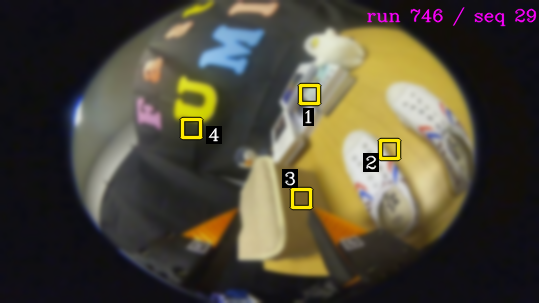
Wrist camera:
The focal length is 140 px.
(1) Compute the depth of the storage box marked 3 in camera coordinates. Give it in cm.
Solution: 27.3
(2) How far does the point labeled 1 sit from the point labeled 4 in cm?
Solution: 84.6
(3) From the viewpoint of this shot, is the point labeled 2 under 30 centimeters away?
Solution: Yes
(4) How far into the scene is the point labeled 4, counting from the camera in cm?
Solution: 85.8
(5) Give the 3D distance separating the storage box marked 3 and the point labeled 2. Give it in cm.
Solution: 21.0
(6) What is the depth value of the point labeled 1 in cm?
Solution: 40.1
